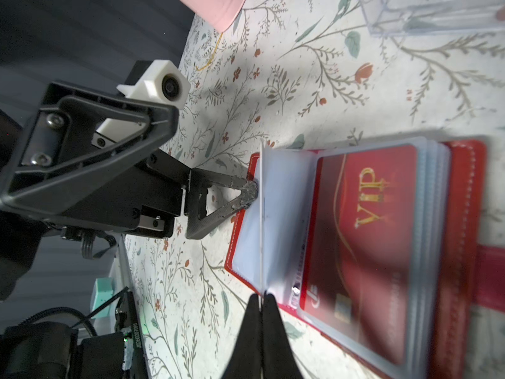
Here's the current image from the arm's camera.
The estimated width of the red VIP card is 0.051m.
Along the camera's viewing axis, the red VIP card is 0.101m out.
